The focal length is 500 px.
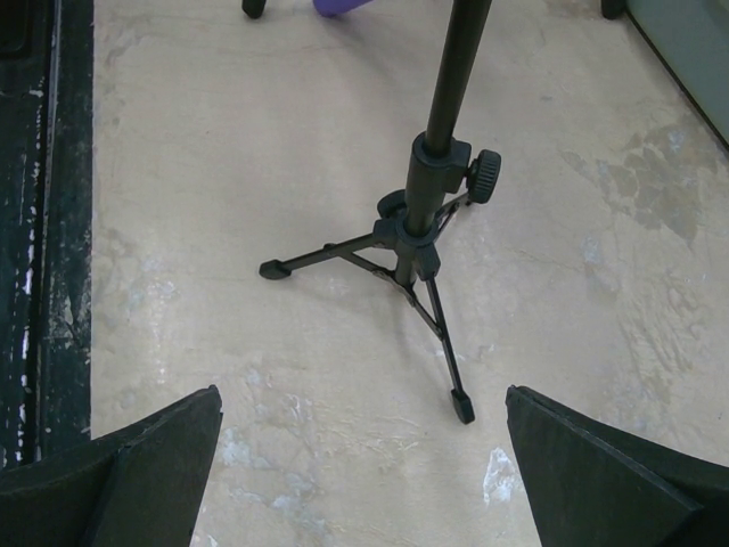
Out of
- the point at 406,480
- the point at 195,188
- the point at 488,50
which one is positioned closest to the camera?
the point at 406,480

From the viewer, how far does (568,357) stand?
0.330 metres

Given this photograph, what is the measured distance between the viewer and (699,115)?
0.408 metres

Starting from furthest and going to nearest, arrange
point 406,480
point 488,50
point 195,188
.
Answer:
point 488,50 → point 195,188 → point 406,480

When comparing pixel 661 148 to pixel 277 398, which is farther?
pixel 661 148

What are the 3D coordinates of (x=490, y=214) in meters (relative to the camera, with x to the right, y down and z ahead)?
(0.095, -0.044, 0.371)

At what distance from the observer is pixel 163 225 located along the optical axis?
1.199 feet

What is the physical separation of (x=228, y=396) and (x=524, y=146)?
29.2 centimetres

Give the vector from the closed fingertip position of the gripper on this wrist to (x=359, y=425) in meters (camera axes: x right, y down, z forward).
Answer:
(-0.003, 0.059, 0.167)

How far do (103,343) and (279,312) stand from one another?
0.119 meters

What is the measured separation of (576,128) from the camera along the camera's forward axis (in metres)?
0.402

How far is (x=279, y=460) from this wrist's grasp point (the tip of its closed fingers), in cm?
18.4

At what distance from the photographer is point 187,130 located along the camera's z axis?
398mm

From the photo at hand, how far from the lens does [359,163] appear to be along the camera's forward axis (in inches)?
15.25

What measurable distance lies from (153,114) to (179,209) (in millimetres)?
94

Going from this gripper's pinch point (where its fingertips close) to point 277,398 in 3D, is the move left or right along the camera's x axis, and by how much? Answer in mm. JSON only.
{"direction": "left", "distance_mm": 56}

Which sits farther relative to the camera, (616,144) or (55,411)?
(616,144)

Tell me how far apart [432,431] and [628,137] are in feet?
0.940

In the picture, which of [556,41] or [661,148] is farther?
[556,41]

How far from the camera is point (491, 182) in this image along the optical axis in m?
0.198

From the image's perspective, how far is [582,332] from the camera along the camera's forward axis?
33.7cm

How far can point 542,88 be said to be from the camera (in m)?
0.418

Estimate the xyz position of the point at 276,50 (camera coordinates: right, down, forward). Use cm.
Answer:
(-7.7, -19.3, 43.0)

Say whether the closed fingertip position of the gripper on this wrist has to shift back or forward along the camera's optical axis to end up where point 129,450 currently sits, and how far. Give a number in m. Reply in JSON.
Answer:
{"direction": "back", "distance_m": 0.056}

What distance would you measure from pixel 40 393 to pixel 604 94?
48.3cm

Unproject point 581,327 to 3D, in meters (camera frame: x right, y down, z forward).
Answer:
(0.150, 0.037, 0.338)

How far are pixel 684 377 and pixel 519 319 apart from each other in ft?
0.376
